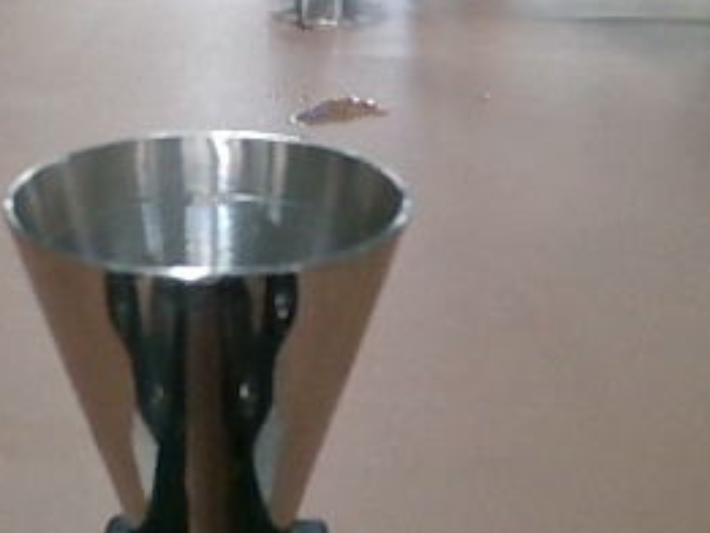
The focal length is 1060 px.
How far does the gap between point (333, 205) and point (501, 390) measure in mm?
334

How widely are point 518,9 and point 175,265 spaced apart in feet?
4.040

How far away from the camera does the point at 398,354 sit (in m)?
0.484

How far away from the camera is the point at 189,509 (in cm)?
12.3

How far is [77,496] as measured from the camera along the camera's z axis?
1.230ft

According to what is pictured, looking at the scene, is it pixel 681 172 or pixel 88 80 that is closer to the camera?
pixel 681 172

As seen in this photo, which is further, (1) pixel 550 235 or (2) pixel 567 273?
(1) pixel 550 235

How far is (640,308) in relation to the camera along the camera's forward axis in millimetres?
543

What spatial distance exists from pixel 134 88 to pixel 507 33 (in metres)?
0.458

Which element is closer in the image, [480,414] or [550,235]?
[480,414]

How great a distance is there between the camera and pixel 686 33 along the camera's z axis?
3.927 feet

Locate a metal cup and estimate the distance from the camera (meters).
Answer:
(202, 341), 0.107 meters

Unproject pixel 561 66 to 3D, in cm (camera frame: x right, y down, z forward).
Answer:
(20.0, -19.6, 103.5)

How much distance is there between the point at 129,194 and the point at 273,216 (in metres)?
0.020

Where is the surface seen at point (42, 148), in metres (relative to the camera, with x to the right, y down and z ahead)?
(-0.224, -0.085, 0.738)

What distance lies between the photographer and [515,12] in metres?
1.291

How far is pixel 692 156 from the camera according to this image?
0.780 meters

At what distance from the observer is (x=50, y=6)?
1216mm
